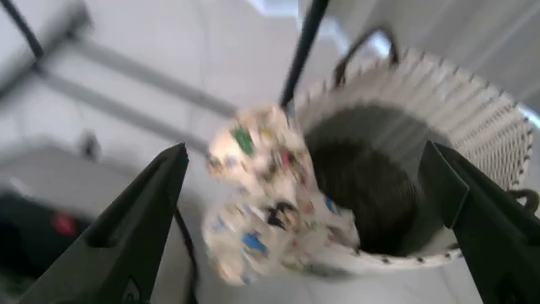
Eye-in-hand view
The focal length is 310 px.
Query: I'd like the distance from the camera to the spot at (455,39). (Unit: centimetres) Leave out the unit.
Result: 100.4
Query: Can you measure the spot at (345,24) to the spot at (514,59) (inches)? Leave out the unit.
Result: 22.6
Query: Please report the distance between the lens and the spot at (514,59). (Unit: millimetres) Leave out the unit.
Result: 990
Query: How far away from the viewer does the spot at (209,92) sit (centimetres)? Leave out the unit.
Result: 98.7
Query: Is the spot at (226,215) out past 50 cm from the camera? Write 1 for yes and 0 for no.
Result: 0
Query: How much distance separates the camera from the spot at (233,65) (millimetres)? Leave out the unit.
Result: 1049
